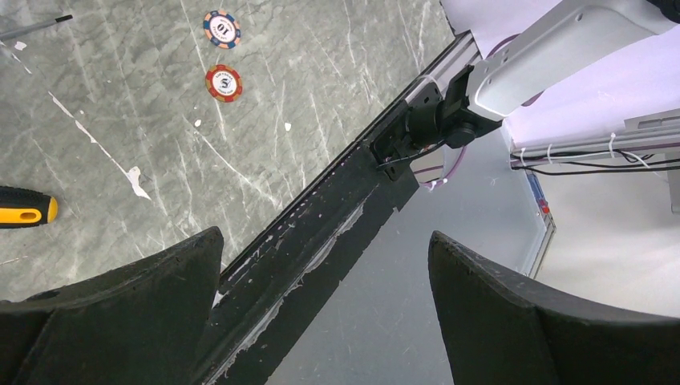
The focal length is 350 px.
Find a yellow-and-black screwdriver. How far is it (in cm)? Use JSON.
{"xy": [29, 208], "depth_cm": 24.9}
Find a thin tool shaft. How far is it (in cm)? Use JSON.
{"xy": [22, 31], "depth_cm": 27.2}
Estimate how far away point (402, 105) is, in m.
0.55
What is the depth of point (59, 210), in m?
0.28
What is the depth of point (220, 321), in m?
0.36
